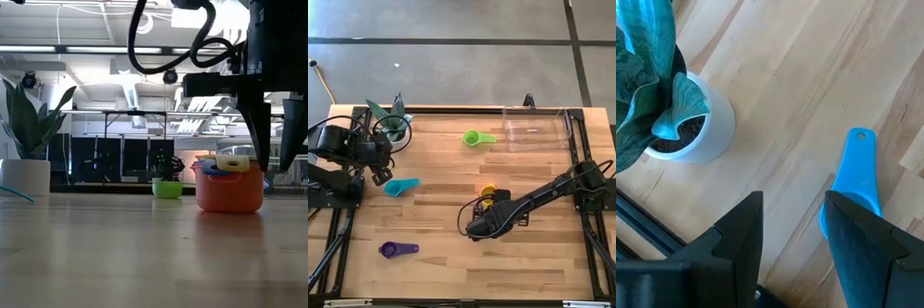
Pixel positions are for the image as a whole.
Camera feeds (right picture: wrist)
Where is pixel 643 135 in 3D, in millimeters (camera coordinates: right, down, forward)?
(-101, -15, 222)

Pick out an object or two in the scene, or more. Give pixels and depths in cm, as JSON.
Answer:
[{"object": "plant pot", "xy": [692, 128], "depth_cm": 28.7}]

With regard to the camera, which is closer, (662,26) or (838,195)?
(838,195)

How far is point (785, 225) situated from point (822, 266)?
62mm

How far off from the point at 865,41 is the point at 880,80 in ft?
0.162

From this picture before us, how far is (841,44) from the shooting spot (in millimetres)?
328

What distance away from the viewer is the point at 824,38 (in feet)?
1.093

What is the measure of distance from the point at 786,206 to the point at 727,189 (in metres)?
0.077

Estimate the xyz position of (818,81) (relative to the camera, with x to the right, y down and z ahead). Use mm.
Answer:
(58, -86, 331)

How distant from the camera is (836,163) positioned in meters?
0.319

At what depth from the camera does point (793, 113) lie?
0.335 meters

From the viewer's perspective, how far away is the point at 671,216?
14.17 inches

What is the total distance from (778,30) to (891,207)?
25.0cm

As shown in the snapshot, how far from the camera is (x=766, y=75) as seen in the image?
13.61 inches

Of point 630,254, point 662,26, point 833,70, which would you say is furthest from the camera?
point 630,254

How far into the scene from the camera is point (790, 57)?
341mm

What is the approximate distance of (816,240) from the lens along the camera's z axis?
1.039 feet
